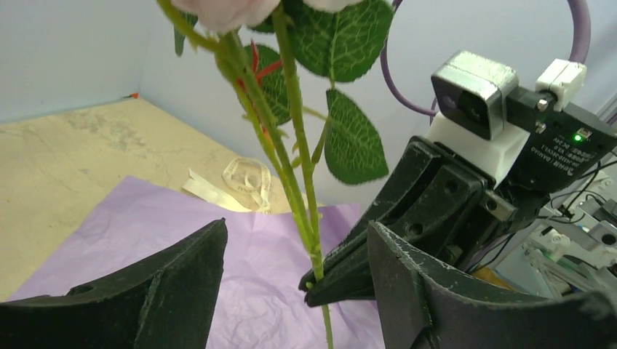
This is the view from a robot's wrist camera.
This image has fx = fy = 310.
Q1. How much lateral travel brings the tool tip in line with the green leaf @ <339, 36>? Tell me briefly.
A1. 1.8 cm right to line up with the green leaf @ <339, 36>.

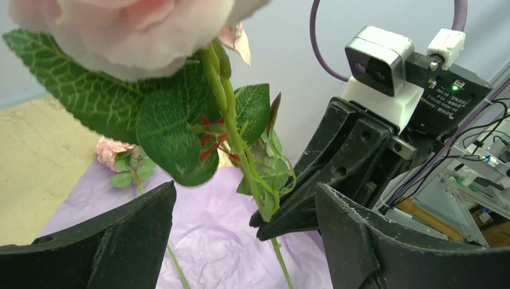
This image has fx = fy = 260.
Q2. How much lateral travel brings the tool tip in line with the big pink rose @ <132, 38>? Tell me briefly.
A2. 2.8 cm left to line up with the big pink rose @ <132, 38>.

